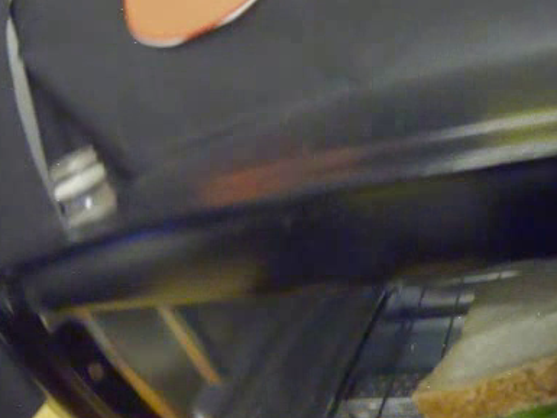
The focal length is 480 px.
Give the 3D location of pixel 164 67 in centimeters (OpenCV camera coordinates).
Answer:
(-17.4, -21.2, 60.4)

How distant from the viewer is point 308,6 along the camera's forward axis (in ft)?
1.62

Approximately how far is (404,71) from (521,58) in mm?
126

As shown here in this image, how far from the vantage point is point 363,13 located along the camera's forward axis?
46.7cm

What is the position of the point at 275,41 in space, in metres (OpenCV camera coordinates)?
(-0.020, -0.218, 0.521)

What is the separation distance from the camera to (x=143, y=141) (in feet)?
2.15

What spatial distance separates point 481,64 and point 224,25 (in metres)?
0.32

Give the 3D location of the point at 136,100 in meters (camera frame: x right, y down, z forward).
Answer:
(-0.219, -0.172, 0.641)

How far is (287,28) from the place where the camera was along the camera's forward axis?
511 millimetres

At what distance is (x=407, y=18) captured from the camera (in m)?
0.45

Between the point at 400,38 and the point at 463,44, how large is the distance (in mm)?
68

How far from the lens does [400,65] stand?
47.0 cm

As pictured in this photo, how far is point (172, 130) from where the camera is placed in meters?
0.63

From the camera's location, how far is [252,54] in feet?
1.76

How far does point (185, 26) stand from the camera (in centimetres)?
57.6
